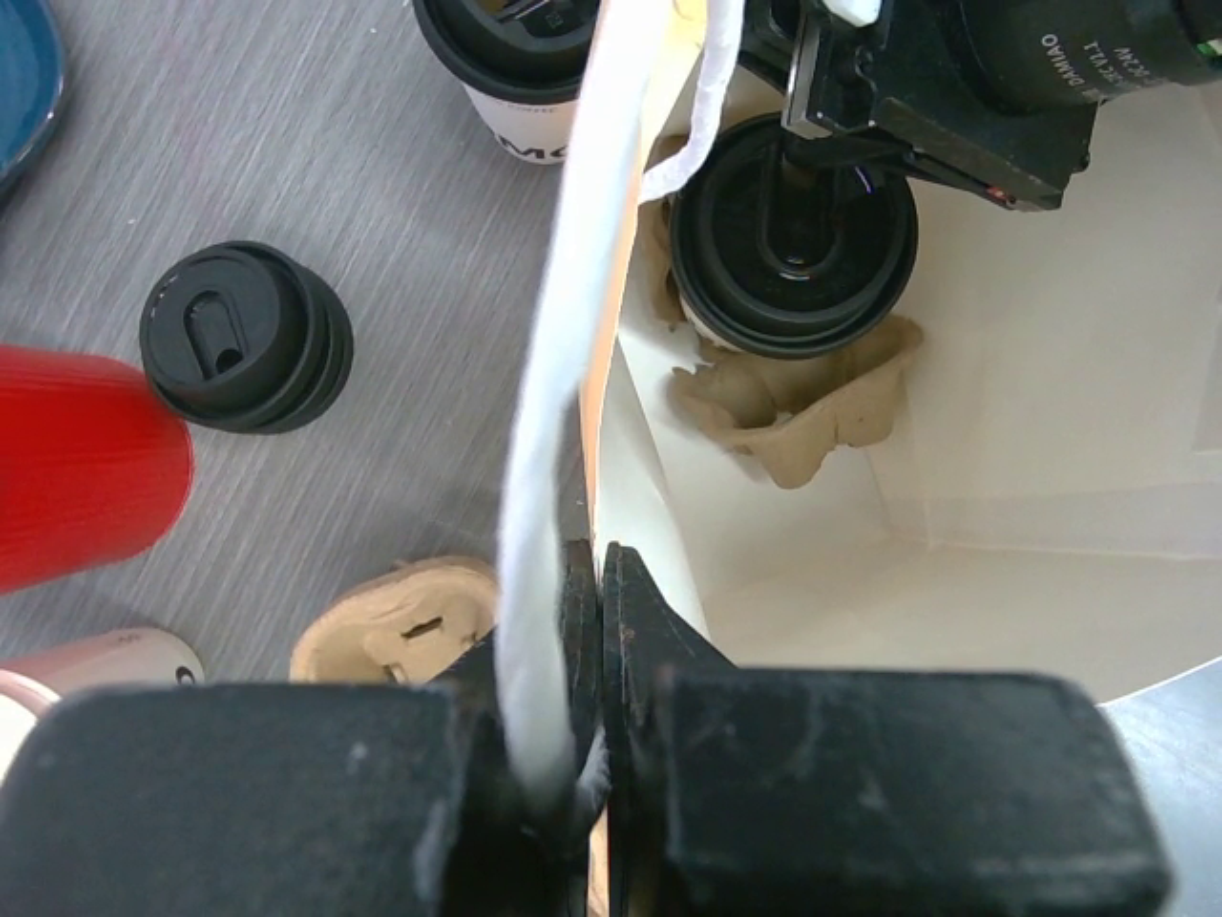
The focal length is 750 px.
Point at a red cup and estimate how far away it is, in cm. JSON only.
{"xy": [96, 457], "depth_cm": 30.2}
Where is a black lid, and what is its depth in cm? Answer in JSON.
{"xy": [243, 329], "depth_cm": 32.9}
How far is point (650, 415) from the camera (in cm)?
35.1
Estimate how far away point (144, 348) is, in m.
0.33
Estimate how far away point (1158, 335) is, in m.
0.20
